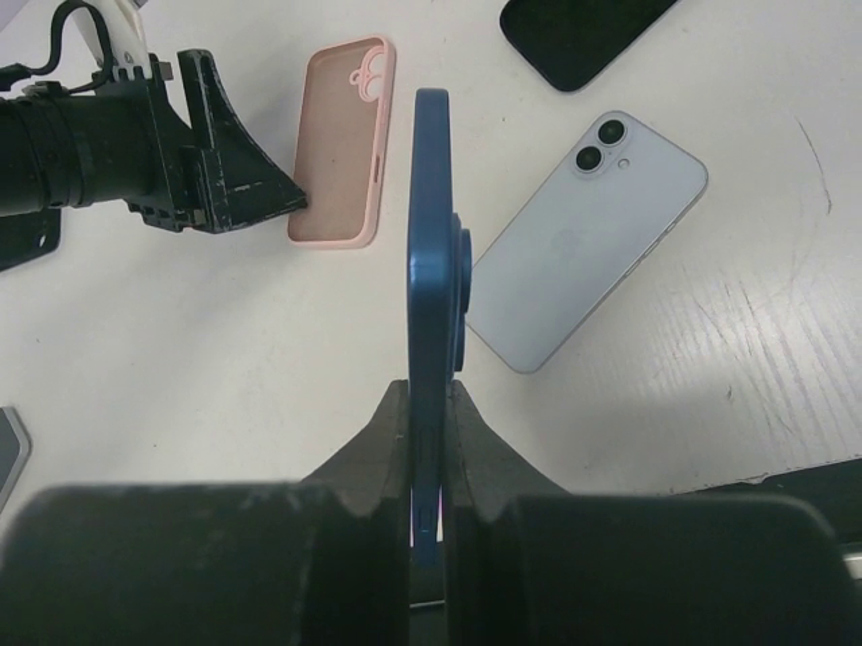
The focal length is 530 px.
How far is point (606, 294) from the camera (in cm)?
28.1
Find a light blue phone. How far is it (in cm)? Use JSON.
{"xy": [593, 237], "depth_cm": 28.6}
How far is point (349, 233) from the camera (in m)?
0.369
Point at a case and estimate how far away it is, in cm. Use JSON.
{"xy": [345, 140], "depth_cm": 37.8}
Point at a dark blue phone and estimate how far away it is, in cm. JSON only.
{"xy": [431, 230], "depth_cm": 8.7}
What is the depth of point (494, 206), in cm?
32.1
